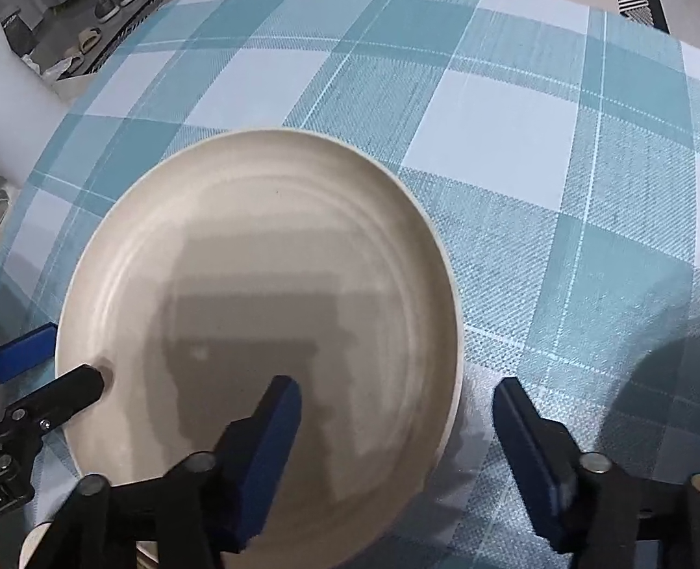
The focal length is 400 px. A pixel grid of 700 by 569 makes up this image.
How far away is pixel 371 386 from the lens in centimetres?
16.5

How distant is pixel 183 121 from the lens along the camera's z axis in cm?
26.7

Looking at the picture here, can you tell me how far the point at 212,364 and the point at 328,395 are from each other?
2.49 inches

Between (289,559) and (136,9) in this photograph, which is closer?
(289,559)

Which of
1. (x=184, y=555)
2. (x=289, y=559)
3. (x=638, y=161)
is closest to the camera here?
(x=184, y=555)

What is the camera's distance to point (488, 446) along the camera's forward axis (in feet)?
0.51

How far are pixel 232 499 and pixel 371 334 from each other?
0.11 meters

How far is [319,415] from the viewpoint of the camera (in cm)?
16.9

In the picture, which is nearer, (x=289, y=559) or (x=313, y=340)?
(x=289, y=559)

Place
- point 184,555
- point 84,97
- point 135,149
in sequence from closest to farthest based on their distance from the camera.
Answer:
1. point 184,555
2. point 135,149
3. point 84,97

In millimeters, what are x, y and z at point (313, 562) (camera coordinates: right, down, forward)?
(-17, 108, 127)

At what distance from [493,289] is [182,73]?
30.7cm

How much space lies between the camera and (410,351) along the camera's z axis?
0.533 ft

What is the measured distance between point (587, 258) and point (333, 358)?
130mm

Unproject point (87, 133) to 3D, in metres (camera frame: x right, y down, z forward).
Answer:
(-0.262, -0.145, 0.306)

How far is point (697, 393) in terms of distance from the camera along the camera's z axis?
131 millimetres

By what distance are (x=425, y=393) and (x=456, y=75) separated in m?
0.19

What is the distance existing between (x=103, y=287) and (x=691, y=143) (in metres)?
0.37

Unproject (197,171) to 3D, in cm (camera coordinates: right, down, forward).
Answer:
(-8.5, -6.1, 20.3)

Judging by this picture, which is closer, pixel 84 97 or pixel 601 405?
pixel 601 405

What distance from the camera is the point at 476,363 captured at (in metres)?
0.17

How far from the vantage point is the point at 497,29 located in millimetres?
227

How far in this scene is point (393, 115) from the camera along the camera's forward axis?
0.22m
